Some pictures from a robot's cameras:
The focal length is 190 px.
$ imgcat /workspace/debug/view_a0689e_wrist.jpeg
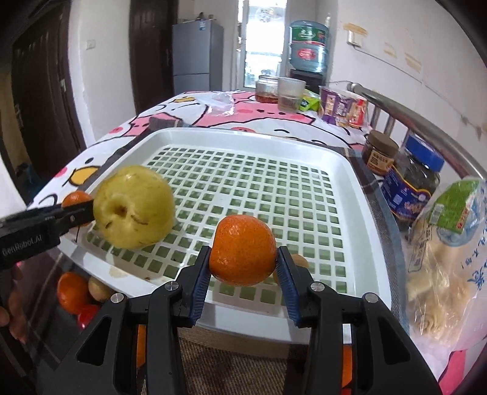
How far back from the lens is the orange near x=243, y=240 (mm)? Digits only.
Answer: 96
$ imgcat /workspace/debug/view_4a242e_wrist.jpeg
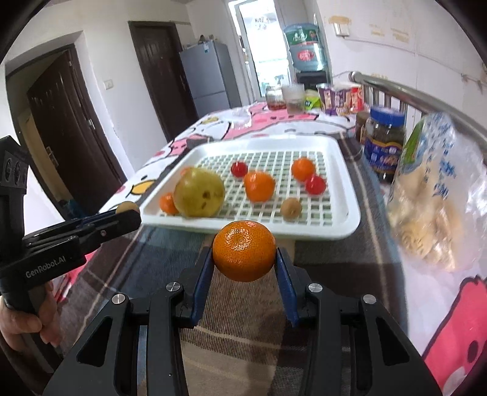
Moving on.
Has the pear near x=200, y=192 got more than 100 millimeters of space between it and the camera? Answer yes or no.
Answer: Yes.
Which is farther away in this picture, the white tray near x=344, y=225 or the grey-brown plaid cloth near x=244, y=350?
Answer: white tray
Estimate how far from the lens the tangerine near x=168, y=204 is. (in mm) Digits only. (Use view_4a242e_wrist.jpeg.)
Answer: 266
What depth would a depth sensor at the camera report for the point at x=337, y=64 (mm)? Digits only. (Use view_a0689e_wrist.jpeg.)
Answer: 758
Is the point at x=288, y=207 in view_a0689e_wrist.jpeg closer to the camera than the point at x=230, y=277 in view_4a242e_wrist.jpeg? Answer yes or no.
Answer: No.
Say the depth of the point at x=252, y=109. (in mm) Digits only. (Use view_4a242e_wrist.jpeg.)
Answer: 760
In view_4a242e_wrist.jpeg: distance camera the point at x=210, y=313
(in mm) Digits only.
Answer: 165
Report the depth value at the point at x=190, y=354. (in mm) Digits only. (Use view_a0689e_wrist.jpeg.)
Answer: 98
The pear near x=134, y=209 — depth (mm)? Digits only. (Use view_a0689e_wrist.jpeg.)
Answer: 113
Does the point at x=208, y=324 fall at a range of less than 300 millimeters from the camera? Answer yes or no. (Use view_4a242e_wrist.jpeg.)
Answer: Yes.
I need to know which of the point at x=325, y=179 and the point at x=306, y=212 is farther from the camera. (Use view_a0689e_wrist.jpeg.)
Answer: point at x=325, y=179
